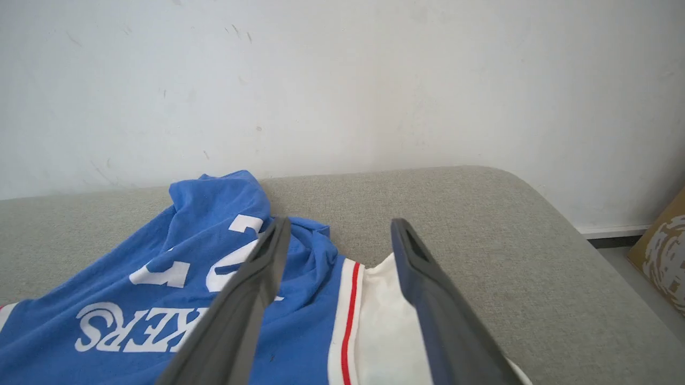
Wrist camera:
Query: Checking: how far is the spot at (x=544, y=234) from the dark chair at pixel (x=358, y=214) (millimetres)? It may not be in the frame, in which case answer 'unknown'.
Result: unknown
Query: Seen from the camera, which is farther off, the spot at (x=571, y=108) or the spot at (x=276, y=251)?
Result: The spot at (x=571, y=108)
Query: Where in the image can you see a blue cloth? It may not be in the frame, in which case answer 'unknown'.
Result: (x=161, y=277)
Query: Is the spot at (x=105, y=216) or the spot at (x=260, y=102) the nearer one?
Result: The spot at (x=105, y=216)
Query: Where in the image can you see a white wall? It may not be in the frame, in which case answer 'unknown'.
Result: (x=342, y=81)
